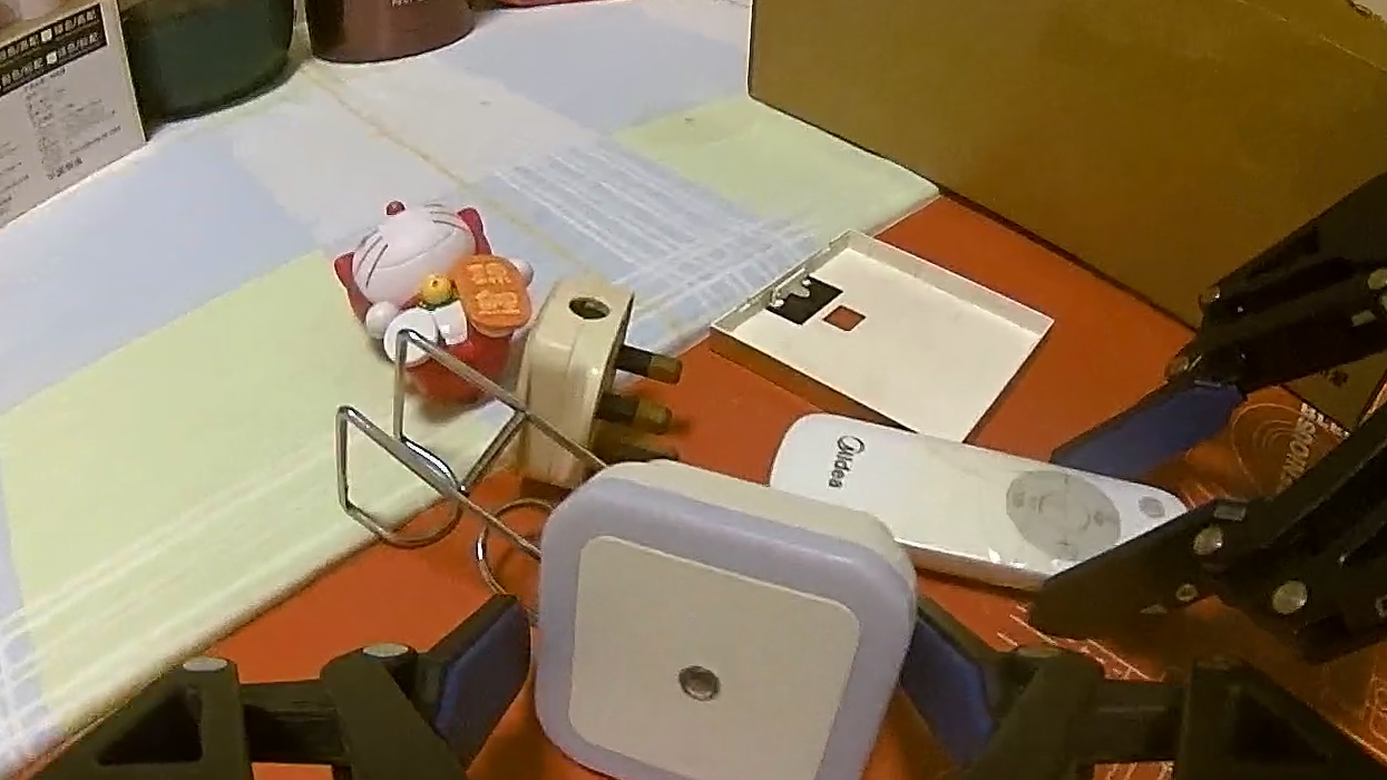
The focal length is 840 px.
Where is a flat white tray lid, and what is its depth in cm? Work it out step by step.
Position in the image: (884, 332)
Endpoints: (782, 284), (1010, 386)
Apparent size = √((1010 - 782)² + (386 - 284)²) = 250 px
True size ≈ 8.6 cm
Depth = focal length × true size / apparent size = 840 × 8.6 / 250 = 28.9 cm
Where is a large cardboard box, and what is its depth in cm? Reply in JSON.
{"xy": [1073, 70], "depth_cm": 27.7}
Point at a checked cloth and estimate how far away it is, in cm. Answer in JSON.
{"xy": [125, 371], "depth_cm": 23.6}
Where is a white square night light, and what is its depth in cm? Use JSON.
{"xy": [715, 650], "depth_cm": 13.5}
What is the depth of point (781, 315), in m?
0.278
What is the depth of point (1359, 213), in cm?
17.4
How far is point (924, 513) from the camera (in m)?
0.201
